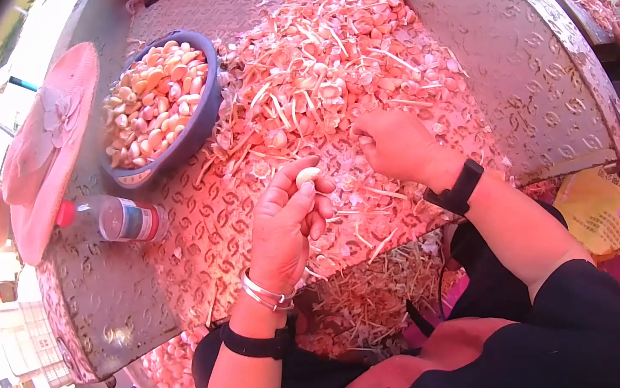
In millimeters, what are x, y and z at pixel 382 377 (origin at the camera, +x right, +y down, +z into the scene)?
(83, 224, 257)

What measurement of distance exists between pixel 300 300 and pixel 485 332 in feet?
1.914

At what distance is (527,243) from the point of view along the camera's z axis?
20.9 cm

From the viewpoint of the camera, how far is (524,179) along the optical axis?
1.048 ft

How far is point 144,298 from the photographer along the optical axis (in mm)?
362

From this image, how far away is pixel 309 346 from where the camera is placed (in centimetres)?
67.5

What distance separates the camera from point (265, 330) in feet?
0.775

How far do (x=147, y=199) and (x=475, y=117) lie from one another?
0.613m

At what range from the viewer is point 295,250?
0.245m

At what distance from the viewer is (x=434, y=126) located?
38.1 cm

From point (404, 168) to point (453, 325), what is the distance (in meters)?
0.197

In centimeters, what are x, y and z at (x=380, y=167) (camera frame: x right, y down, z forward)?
(8.1, -3.2, 29.8)

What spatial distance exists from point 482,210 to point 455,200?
0.033 m

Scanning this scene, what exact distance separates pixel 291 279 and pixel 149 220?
271 millimetres

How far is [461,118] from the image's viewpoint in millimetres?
377

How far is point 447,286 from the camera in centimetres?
63.5

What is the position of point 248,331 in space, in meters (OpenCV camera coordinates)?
(-0.067, 0.135, 0.235)

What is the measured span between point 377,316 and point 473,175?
551 mm
